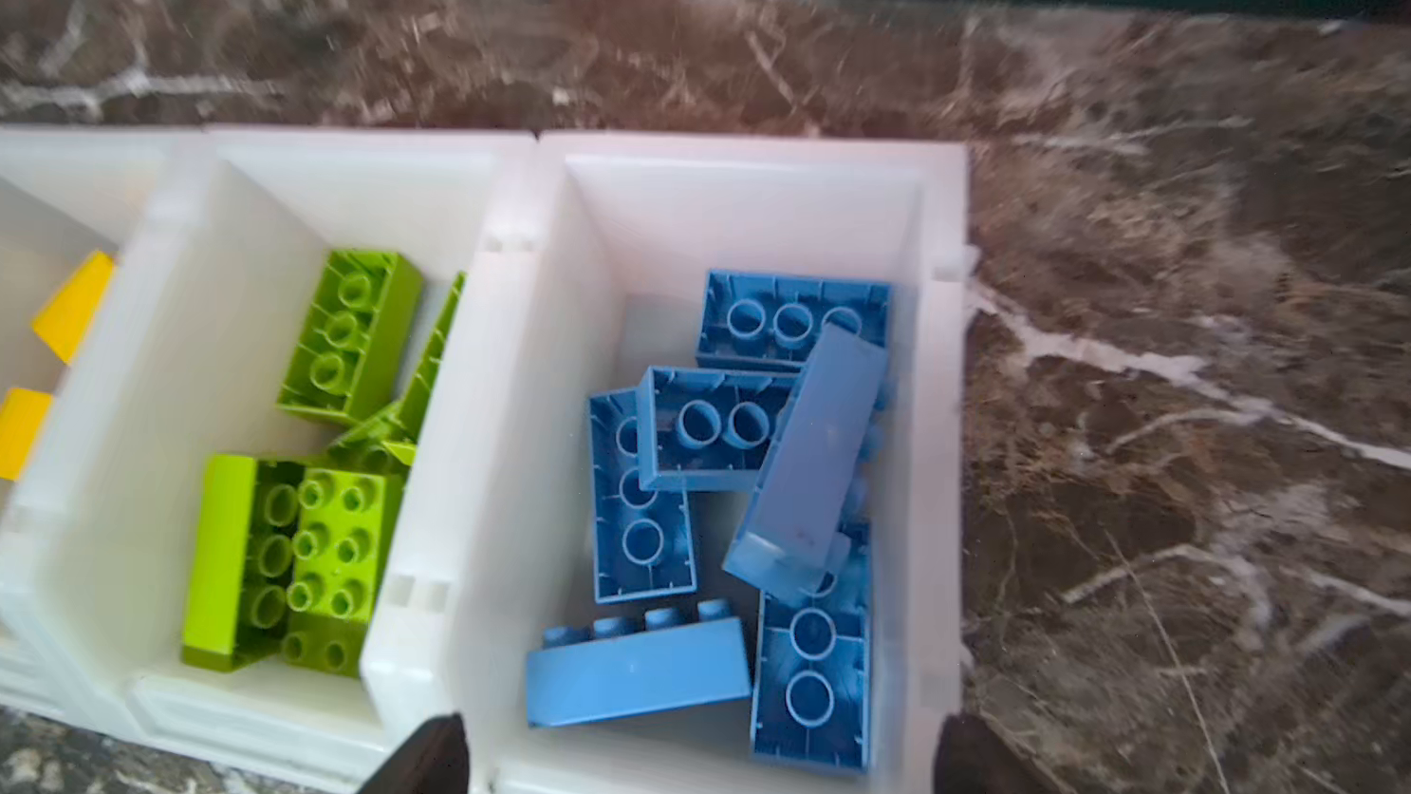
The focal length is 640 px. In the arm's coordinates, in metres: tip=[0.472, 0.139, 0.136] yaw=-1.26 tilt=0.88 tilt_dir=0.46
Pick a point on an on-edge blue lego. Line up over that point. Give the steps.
On-edge blue lego: at (610, 671)
Spot straight below the gripper: (745, 714)
Gap right in the picture ≈ -0.036 m
Gap up in the picture ≈ 0.011 m
Picture right, in the arm's axes = (cos(yaw), sin(yaw)) = (cos(-1.26), sin(-1.26)) = (0.306, -0.952)
Picture up, in the arm's axes = (-sin(yaw), cos(yaw)) = (0.952, 0.306)
Move = gap right × picture right + gap up × picture up = -0.036 × (0.306, -0.952) + 0.011 × (0.952, 0.306) = (-0.001, 0.038) m
New position = tip + move = (0.472, 0.139) + (-0.001, 0.038) = (0.471, 0.177) m
Length of the move = √((-0.001)² + 0.038²) = 0.038 m
Already lined up (within 0.02 m)? 0.038 ≥ 0.02, so no
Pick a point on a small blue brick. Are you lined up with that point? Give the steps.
Small blue brick: at (712, 414)
Spot straight below the gripper: (745, 714)
Gap right in the picture ≈ -0.005 m
Gap up in the picture ≈ 0.076 m
Picture right, in the arm's axes = (cos(yaw), sin(yaw)) = (cos(-1.26), sin(-1.26)) = (0.306, -0.952)
Picture up, in the arm's axes = (-sin(yaw), cos(yaw)) = (0.952, 0.306)
Move = gap right × picture right + gap up × picture up = -0.005 × (0.306, -0.952) + 0.076 × (0.952, 0.306) = (0.071, 0.028) m
New position = tip + move = (0.472, 0.139) + (0.071, 0.028) = (0.543, 0.167) m
Length of the move = √(0.071² + 0.028²) = 0.076 m
Lined up (within 0.02 m)? 0.076 ≥ 0.02, so no
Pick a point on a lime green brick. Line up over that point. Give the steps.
Lime green brick: at (357, 323)
Spot straight below the gripper: (745, 714)
Gap right in the picture ≈ -0.144 m
Gap up in the picture ≈ 0.125 m
Picture right, in the arm's axes = (cos(yaw), sin(yaw)) = (cos(-1.26), sin(-1.26)) = (0.306, -0.952)
Picture up, in the arm's axes = (-sin(yaw), cos(yaw)) = (0.952, 0.306)
Move = gap right × picture right + gap up × picture up = -0.144 × (0.306, -0.952) + 0.125 × (0.952, 0.306) = (0.075, 0.175) m
New position = tip + move = (0.472, 0.139) + (0.075, 0.175) = (0.547, 0.314) m
Length of the move = √(0.075² + 0.175²) = 0.190 m
Already lined up (within 0.02 m)? 0.190 ≥ 0.02, so no
